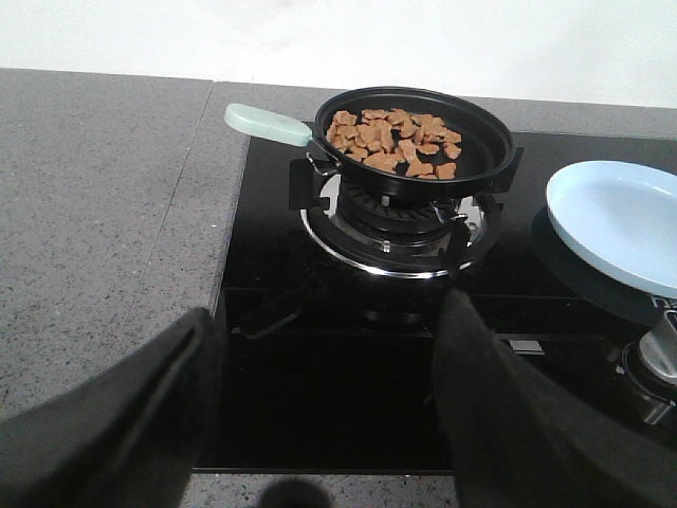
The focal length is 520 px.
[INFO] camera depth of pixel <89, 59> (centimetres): 65.5
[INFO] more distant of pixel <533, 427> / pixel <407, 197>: pixel <407, 197>
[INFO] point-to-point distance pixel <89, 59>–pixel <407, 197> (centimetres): 49.2
